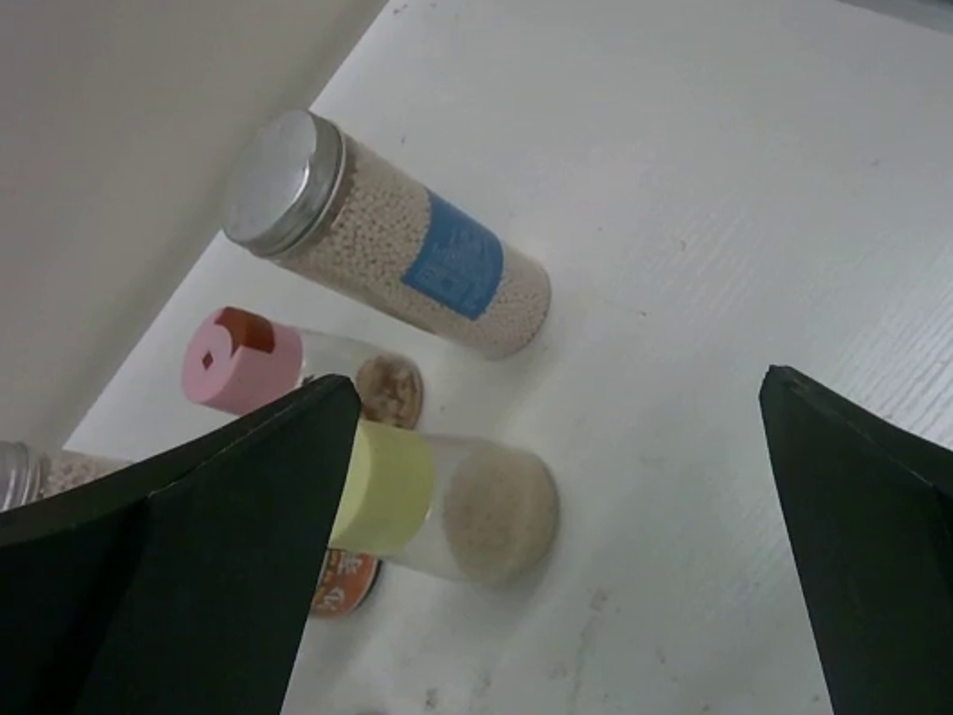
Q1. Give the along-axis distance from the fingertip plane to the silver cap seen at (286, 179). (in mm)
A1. 118 millimetres.

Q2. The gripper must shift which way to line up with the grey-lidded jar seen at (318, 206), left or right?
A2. Left.

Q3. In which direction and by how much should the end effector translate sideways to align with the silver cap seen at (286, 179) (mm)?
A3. 102 millimetres left.

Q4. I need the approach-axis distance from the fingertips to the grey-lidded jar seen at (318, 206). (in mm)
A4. 109 millimetres.

